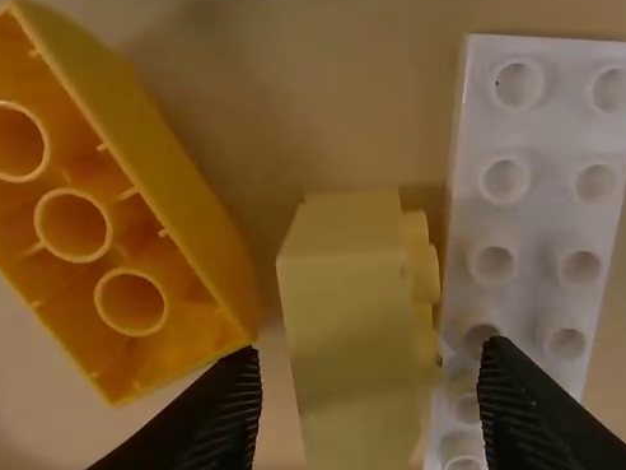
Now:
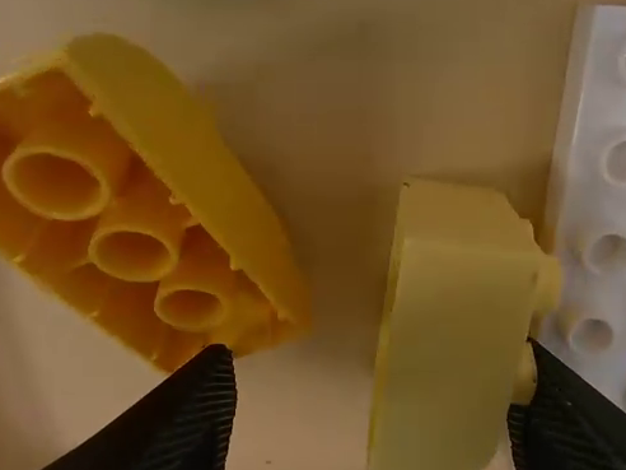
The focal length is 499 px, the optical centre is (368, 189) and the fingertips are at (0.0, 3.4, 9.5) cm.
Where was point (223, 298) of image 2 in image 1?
[163, 290]
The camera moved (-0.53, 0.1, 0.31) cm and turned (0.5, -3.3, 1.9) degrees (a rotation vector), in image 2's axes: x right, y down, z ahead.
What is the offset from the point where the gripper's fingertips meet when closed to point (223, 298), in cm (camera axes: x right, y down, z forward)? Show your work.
Match in image 1: (163, 290)
Lens distortion: small
Without the rotation = (163, 290) rotated by (-0.5, 3.3, -1.9) degrees = (199, 298)
Disparity in x = 199 − 223 = -24 px
Pixels from centre = 199 − 368 = -169 px
Depth = (focal length × move right − pixels from centre × move ahead) / disparity = (499 × (-0.53) − (-169) × 0.31) / (-24) = (-264.47 − (-52.39)) / (-24) = -212.08 / (-24) = 8.8 cm
Right of the camera = (x − centre x) × depth / focal length = (223 − 368) × 8.8 / 499 = -2.6 cm
Down from the camera = (y − centre y) × depth / focal length = (298 − 189) × 8.8 / 499 = 1.9 cm
From the fingertips = (right, down, depth) − fingertips = (-2.6, 1.9, 8.8) − (0.0, 3.4, 9.5) = (-2.6, -1.5, -0.7) cm
Between the fingers? maybe
